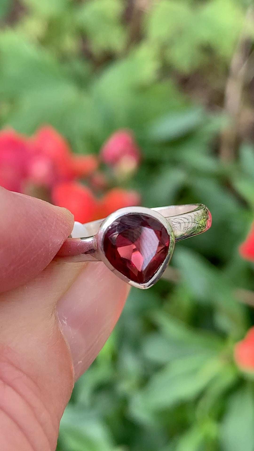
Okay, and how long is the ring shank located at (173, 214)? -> Roughly 2.1 cm.
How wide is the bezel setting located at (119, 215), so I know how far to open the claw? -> Roughly 1.0 cm.
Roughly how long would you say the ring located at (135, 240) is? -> Roughly 2.0 cm.
